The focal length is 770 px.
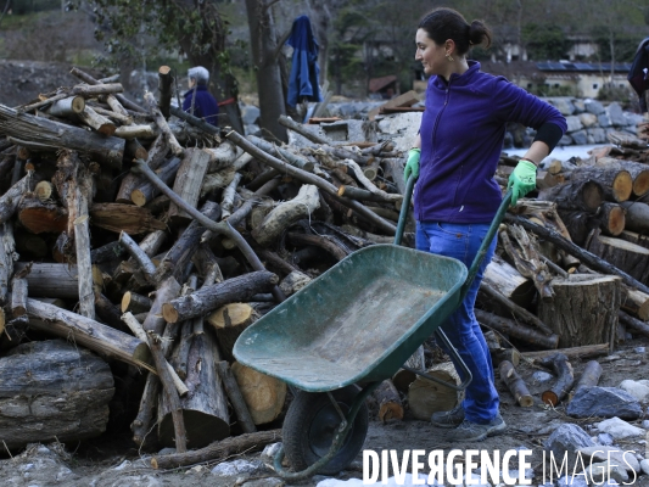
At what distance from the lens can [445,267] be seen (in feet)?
11.6

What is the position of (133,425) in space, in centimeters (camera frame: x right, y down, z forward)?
(-104, 99, 418)

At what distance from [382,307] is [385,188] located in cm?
290

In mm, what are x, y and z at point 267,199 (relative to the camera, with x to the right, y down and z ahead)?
(-438, -340, 5913)

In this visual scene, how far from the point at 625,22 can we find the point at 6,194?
1301 inches

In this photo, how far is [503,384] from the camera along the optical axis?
483 cm

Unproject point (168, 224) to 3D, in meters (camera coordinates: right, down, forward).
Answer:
(-1.10, -0.13, 5.44)

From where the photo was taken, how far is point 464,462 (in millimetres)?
3624

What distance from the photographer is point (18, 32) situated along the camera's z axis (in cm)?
2607

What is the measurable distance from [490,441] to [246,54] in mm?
10315

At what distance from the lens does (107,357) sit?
179 inches

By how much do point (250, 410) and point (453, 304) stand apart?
5.27 feet

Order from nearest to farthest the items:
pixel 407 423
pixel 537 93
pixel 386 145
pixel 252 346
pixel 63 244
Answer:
1. pixel 252 346
2. pixel 407 423
3. pixel 63 244
4. pixel 386 145
5. pixel 537 93

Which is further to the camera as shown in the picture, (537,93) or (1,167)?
(537,93)

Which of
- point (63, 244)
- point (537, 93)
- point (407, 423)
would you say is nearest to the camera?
point (407, 423)

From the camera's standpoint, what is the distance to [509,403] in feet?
15.0

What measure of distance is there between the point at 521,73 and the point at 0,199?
27.2 meters

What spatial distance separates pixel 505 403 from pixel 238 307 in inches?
66.5

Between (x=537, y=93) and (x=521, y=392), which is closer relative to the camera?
(x=521, y=392)

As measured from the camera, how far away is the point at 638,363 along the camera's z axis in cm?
524

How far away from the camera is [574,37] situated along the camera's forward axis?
108ft

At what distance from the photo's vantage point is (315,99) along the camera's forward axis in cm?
1190
